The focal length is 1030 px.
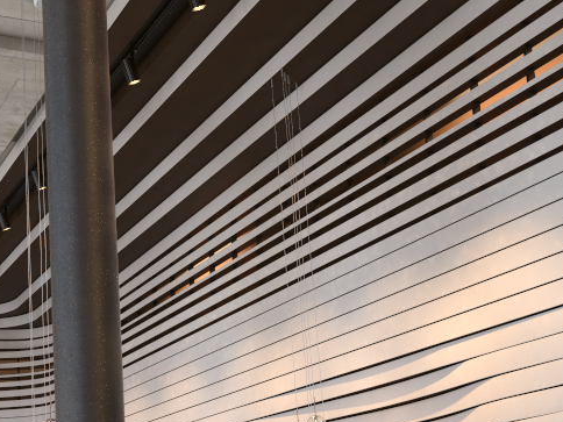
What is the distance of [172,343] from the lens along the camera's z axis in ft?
42.4

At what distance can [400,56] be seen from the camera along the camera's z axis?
9059 mm

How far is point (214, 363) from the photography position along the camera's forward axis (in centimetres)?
1165

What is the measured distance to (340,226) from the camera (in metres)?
9.66

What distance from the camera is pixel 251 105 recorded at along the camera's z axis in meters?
10.2

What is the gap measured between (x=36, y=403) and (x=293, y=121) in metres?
9.04

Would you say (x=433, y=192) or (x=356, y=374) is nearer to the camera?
(x=433, y=192)

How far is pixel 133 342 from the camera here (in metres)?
13.9

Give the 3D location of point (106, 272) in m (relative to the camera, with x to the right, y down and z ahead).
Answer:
(-0.95, 0.33, 5.52)

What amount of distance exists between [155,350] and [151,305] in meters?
0.85

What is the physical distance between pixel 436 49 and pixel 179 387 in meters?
5.65

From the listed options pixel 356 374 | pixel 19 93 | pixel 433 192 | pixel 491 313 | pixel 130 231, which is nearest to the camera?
pixel 491 313

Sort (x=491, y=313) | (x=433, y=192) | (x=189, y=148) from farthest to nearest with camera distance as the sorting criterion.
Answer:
(x=189, y=148) → (x=433, y=192) → (x=491, y=313)

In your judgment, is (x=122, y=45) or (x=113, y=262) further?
(x=122, y=45)

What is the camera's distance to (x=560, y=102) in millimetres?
7628

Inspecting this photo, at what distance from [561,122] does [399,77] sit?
6.37 feet

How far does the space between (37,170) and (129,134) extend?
5.59 ft

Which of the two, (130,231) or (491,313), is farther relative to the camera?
(130,231)

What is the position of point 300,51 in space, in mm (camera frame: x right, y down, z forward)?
(153, -1371, 9281)

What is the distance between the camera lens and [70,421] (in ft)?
17.1

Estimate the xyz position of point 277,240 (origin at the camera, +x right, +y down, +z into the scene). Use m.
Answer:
(-0.05, 0.31, 10.85)

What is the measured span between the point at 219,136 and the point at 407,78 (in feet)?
8.11

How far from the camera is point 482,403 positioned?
786cm
